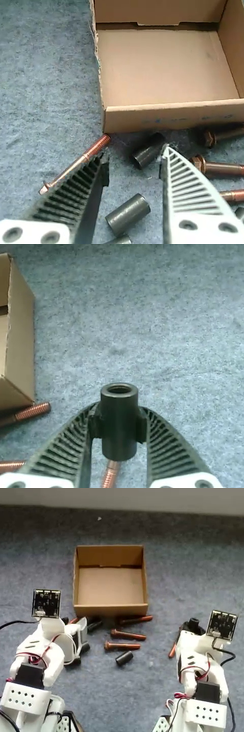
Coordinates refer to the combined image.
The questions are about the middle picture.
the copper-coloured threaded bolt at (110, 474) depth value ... 0.166 metres.
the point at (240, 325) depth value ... 0.232 metres.
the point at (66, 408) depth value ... 0.204 metres.
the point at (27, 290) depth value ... 0.260 metres.
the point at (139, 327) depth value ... 0.244 metres.
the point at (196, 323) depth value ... 0.238 metres.
